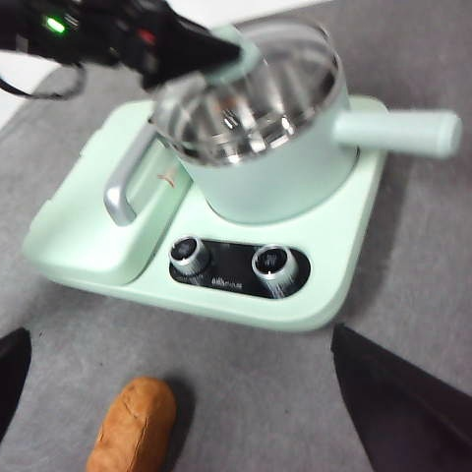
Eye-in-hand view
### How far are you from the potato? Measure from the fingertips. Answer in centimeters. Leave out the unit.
26.0

